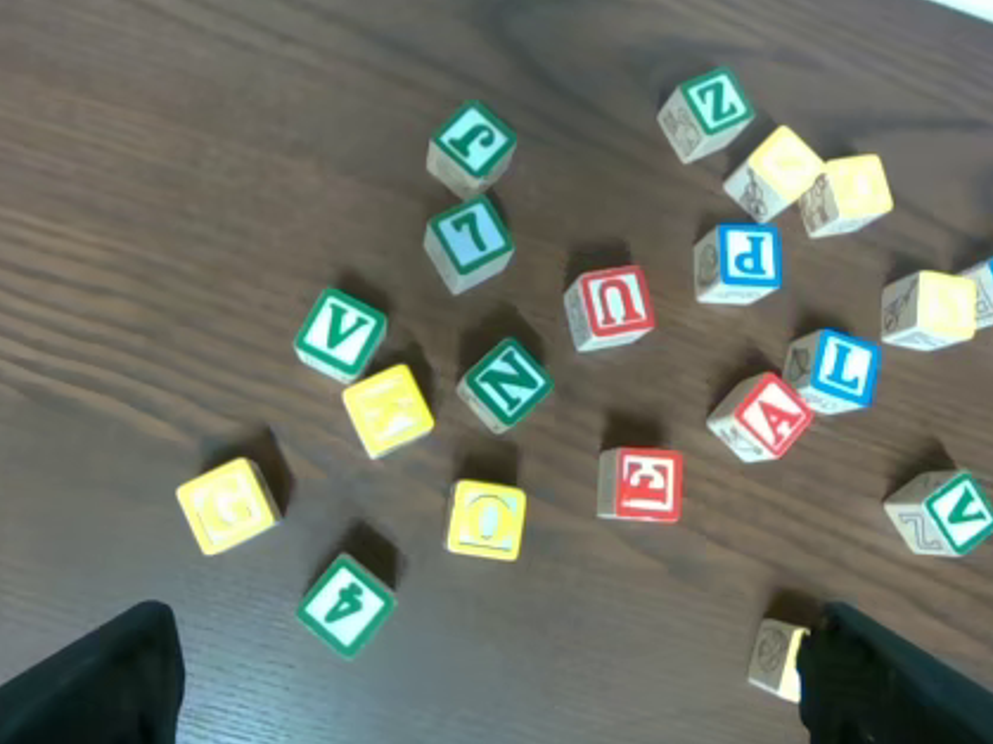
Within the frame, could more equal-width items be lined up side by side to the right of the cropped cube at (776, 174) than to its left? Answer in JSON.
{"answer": "no"}
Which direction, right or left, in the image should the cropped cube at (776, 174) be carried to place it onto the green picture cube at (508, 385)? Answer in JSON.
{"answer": "left"}
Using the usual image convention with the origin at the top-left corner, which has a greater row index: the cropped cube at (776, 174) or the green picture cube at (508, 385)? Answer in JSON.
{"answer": "the green picture cube"}
